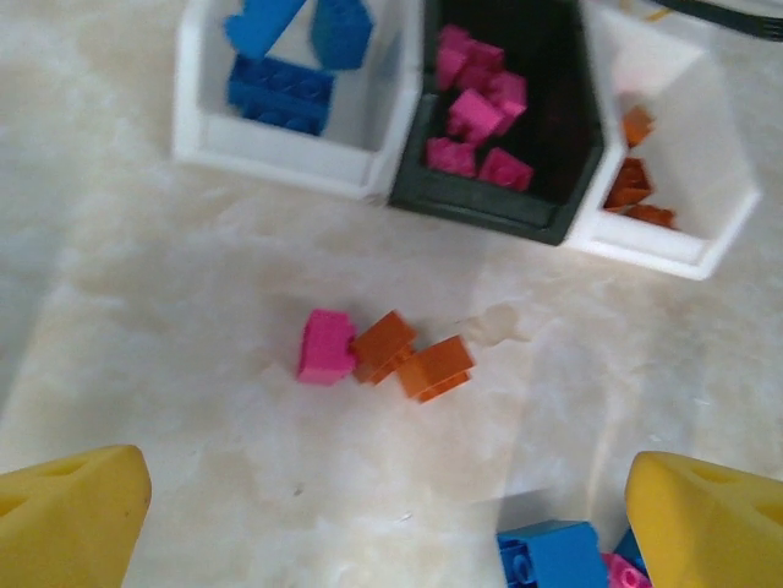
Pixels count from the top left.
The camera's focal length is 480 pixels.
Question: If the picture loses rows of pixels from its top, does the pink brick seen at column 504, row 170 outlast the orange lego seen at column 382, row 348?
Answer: no

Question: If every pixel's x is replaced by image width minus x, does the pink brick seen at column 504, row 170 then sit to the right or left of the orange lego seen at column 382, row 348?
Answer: left

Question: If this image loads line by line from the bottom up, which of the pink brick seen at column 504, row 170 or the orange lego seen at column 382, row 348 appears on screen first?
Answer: the orange lego

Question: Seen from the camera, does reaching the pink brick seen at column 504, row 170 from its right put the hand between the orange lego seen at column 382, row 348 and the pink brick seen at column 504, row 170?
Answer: no

